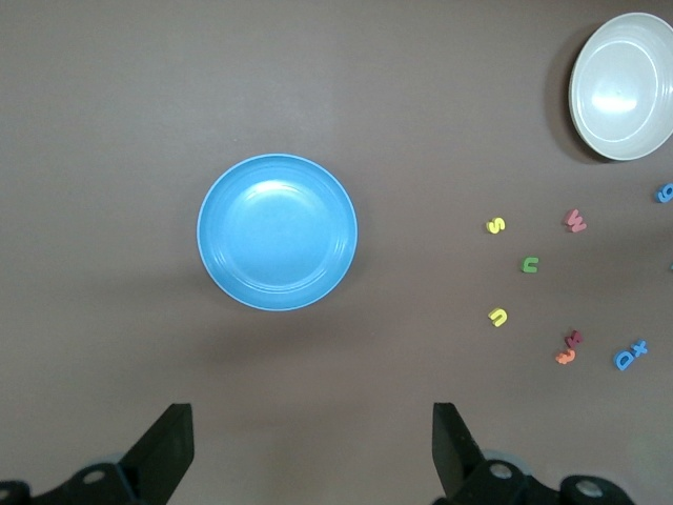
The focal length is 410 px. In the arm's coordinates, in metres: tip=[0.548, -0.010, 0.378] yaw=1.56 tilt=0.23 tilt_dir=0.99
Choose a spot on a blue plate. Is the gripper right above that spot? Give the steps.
Blue plate: at (278, 233)
Spot straight below the gripper: (276, 247)
Offset right in the image ~ 0.003 m
Offset up in the image ~ 0.018 m
Image right, in the arm's axes = (cos(yaw), sin(yaw)) = (cos(1.56), sin(1.56)) = (0.011, 1.000)
Image up, in the arm's axes = (-sin(yaw), cos(yaw)) = (-1.000, 0.011)
Move = offset right * image right + offset up * image up = 0.003 * (0.011, 1.000) + 0.018 * (-1.000, 0.011) = (-0.018, 0.003) m
New position = tip + move = (0.548, -0.010) + (-0.018, 0.003) = (0.530, -0.007) m
Distance to move = sqrt((-0.018)**2 + 0.003**2) = 0.018 m
Lined up (within 0.02 m)? 0.018 < 0.02, so yes
